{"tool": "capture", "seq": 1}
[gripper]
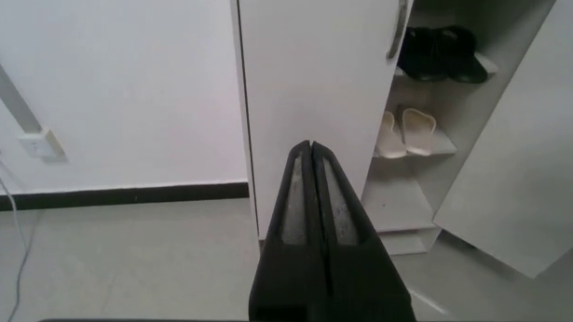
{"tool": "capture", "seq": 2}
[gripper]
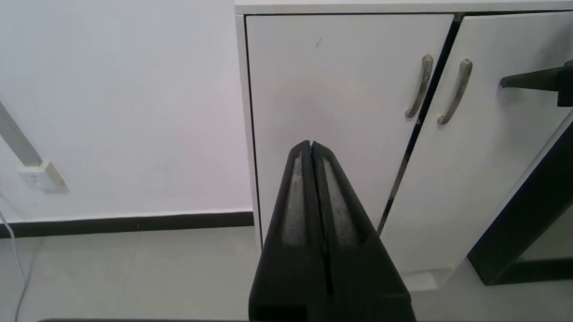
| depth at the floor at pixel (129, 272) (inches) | 32 |
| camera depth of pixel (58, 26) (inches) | 21 |
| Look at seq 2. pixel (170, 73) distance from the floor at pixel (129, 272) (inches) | 22 |
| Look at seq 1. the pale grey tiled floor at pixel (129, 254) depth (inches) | 32 |
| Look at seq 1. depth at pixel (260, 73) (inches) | 17 |
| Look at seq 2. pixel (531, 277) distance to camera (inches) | 32 |
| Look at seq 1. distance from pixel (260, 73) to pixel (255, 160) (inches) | 6 |
